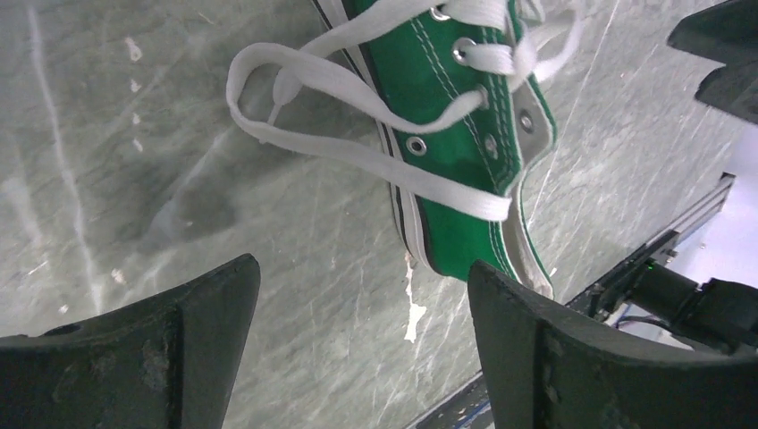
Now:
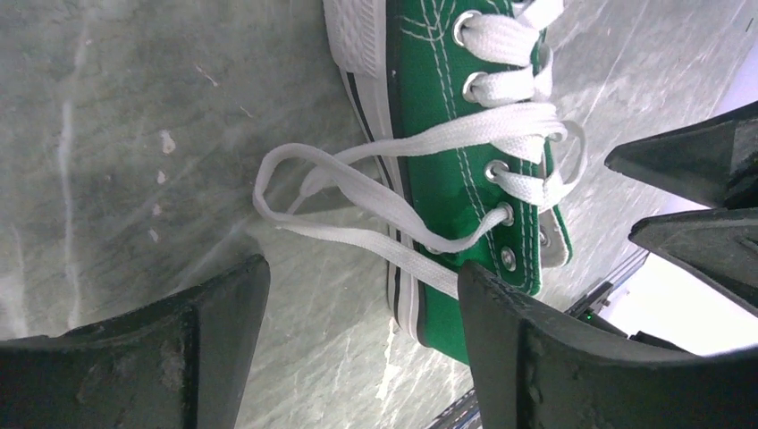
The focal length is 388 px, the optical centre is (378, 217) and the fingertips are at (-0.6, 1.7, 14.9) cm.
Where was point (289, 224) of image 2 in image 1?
[271, 136]
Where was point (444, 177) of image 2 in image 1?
[409, 62]
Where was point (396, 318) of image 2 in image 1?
[406, 246]
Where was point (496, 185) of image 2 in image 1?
[467, 67]
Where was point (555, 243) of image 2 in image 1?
[539, 124]
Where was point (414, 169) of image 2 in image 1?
[378, 58]
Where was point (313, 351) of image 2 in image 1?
[324, 280]
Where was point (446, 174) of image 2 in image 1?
[410, 59]
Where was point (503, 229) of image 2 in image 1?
[482, 114]
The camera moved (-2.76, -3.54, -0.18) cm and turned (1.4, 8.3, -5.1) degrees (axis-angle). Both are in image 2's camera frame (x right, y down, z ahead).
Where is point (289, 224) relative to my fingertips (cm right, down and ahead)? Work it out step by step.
Match in image 1: (271, 136)
Lens distortion: small
Corrected for the turn = (271, 136) rotated by (-1.4, -8.3, 5.1) degrees = (216, 130)
Shift in y = 130 − 224 = -94 px
Pixels from centre = 130 − 217 = -87 px
Depth = (focal length × move down − pixels from centre × move ahead) ÷ shift = (388 × (-3.54) − (-87) × (-0.18)) ÷ (-94) = (-1373.52 − 15.66) ÷ (-94) = -1389.18 ÷ (-94) = 14.8 cm
Right of the camera = (x − centre x) × depth ÷ focal length = (289 − 378) × 14.8 ÷ 388 = -3.4 cm
Down from the camera = (y − centre y) × depth ÷ focal length = (224 − 217) × 14.8 ÷ 388 = 0.3 cm
Offset = (right, down, depth) − fingertips = (-3.4, 0.3, 14.8) − (-0.6, 1.7, 14.9) = (-2.8, -1.4, -0.1) cm
Between the fingers? maybe
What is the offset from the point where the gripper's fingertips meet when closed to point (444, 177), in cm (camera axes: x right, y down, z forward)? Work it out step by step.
Match in image 1: (409, 62)
Lens distortion: small
Corrected for the turn = (409, 62) rotated by (-1.4, -8.3, 5.1) degrees = (366, 74)
Shift in y = 74 − 177 = -103 px
Pixels from centre = 74 − 217 = -143 px
Depth = (focal length × move down − pixels from centre × move ahead) ÷ shift = (388 × (-3.54) − (-143) × (-0.18)) ÷ (-103) = (-1373.52 − 25.74) ÷ (-103) = -1399.26 ÷ (-103) = 13.6 cm
Right of the camera = (x − centre x) × depth ÷ focal length = (444 − 378) × 13.6 ÷ 388 = 2.3 cm
Down from the camera = (y − centre y) × depth ÷ focal length = (177 − 217) × 13.6 ÷ 388 = -1.4 cm
Offset = (right, down, depth) − fingertips = (2.3, -1.4, 13.6) − (-0.6, 1.7, 14.9) = (2.9, -3.1, -1.3) cm
Between the fingers? no
